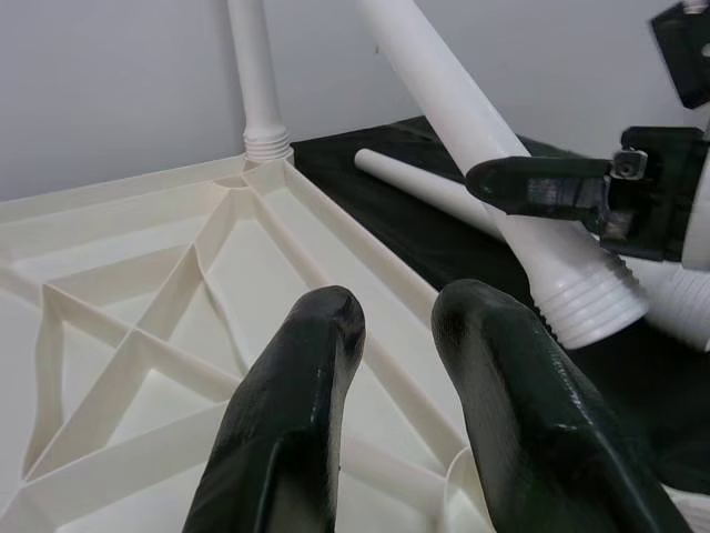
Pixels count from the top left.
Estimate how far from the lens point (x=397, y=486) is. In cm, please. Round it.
18 centimetres
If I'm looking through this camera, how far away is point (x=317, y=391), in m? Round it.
0.06 metres
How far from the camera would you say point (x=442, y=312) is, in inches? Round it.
4 inches
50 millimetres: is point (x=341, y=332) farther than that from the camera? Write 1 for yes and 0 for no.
1
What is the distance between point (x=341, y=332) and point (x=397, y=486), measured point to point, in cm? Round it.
13 centimetres
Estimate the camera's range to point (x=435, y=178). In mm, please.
441 millimetres
